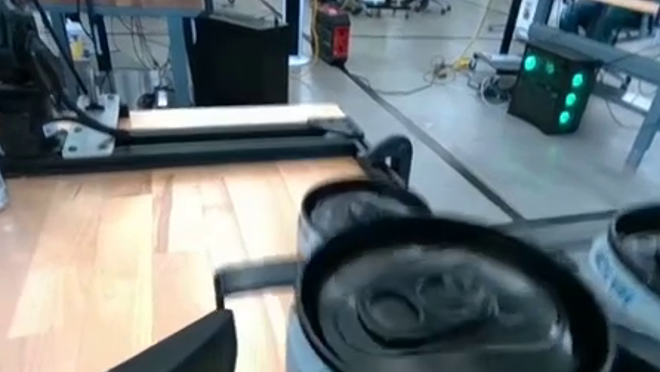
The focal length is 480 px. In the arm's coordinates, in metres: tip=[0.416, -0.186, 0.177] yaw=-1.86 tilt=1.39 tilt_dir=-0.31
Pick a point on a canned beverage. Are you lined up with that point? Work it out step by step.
Canned beverage: at (453, 351)
Going straight down, the gripper lands at: (390, 333)
Offset right in the picture ≈ 0.005 m
Offset up in the picture ≈ -0.025 m
Picture right, in the arm's axes = (cos(yaw), sin(yaw)) = (cos(-1.86), sin(-1.86)) = (-0.285, -0.958)
Picture up, in the arm's axes = (-sin(yaw), cos(yaw)) = (0.958, -0.285)
Move = offset right × picture right + offset up × picture up = 0.005 × (-0.285, -0.958) + (-0.025) × (0.958, -0.285) = (-0.025, 0.002) m
Goal = tip + move = (0.416, -0.186) + (-0.025, 0.002) = (0.391, -0.184) m
Distance to move = √((-0.025)² + 0.002²) = 0.025 m
Lined up (within 0.02 m)? 0.025 ≥ 0.02, so no
